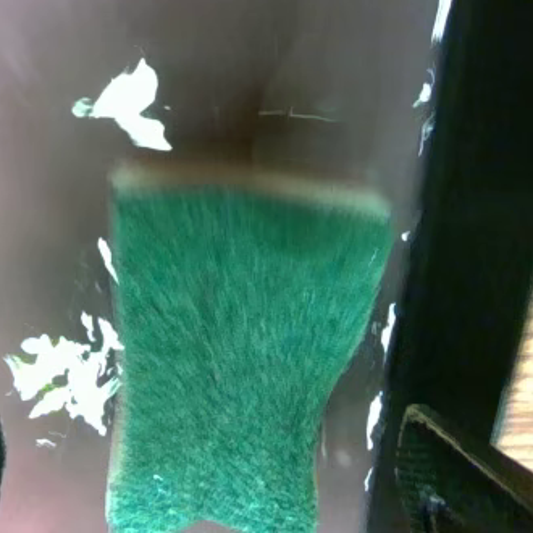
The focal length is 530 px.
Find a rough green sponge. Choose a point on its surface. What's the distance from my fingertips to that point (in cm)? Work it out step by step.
Where the fingertips would meet: at (197, 432), depth ≈ 9.5 cm
Rough green sponge: at (252, 249), depth ≈ 10.1 cm
Forward = object depth − fingertip depth = 10.1 − 9.5 = 0.6 cm
Right of the fingertips ≈ 1.1 cm
Down from the fingertips ≈ -3.3 cm
Distance = √(forward² + right² + down²) = √(0.6² + 1.1² + (-3.3)²) = 3.5 cm
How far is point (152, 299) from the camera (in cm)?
10.6
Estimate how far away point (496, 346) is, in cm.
14.2
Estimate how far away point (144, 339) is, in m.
0.11
